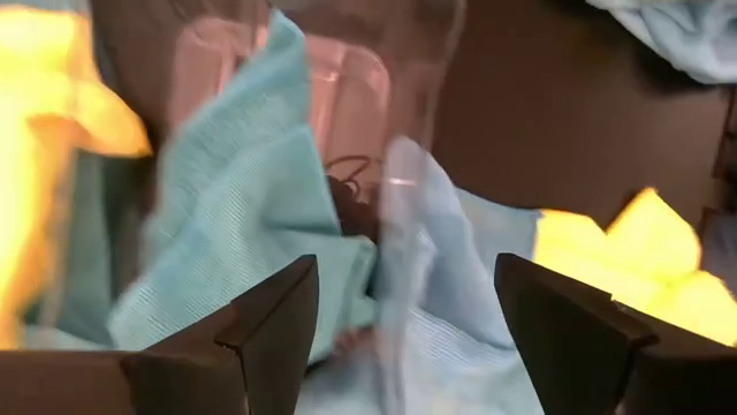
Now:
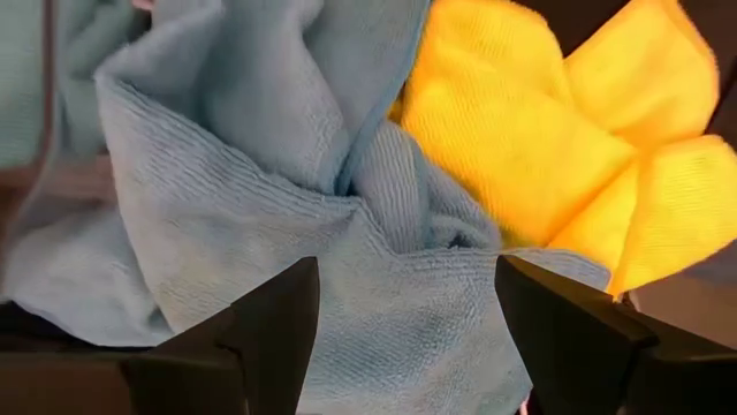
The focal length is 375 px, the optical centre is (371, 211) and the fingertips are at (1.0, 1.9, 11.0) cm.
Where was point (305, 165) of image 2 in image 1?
[496, 334]
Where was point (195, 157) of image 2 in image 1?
[455, 343]
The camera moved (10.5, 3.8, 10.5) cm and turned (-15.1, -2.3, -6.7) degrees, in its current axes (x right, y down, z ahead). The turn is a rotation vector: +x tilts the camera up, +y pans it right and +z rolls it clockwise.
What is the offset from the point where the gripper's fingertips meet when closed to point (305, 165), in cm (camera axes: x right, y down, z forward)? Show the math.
Match in image 1: (496, 334)
Lens distortion: small
Without the rotation = (496, 334) rotated by (15.1, 2.3, 6.7) degrees = (497, 246)
Shift in x = 497 − 305 = 192 px
Pixels from centre = 497 − 371 = 126 px
Depth = (focal length × move right − pixels from centre × move ahead) ÷ shift = (375 × 10.5 − 126 × 10.5) ÷ 192 = (3937.5 − 1323) ÷ 192 = 2614.5 ÷ 192 = 13.6 cm
Right of the camera = (x − centre x) × depth ÷ focal length = (305 − 371) × 13.6 ÷ 375 = -2.4 cm
Down from the camera = (y − centre y) × depth ÷ focal length = (165 − 211) × 13.6 ÷ 375 = -1.7 cm
Offset = (right, down, depth) − fingertips = (-2.4, -1.7, 13.6) − (1.0, 1.9, 11.0) = (-3.4, -3.6, 2.6) cm
Would closing now pinch that exact spot? no
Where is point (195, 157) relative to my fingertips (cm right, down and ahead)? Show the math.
Match in image 1: (455, 343)
Lens distortion: small
Without the rotation = (455, 343) rotated by (15.1, 2.3, 6.7) degrees = (456, 249)
Shift in x = 456 − 195 = 261 px
Pixels from centre = 456 − 371 = 85 px
Depth = (focal length × move right − pixels from centre × move ahead) ÷ shift = (375 × 10.5 − 85 × 10.5) ÷ 261 = (3937.5 − 892.5) ÷ 261 = 3045 ÷ 261 = 11.7 cm
Right of the camera = (x − centre x) × depth ÷ focal length = (195 − 371) × 11.7 ÷ 375 = -5.5 cm
Down from the camera = (y − centre y) × depth ÷ focal length = (157 − 211) × 11.7 ÷ 375 = -1.7 cm
Offset = (right, down, depth) − fingertips = (-5.5, -1.7, 11.7) − (1.0, 1.9, 11.0) = (-6.5, -3.6, 0.7) cm
Would closing now pinch that exact spot? no
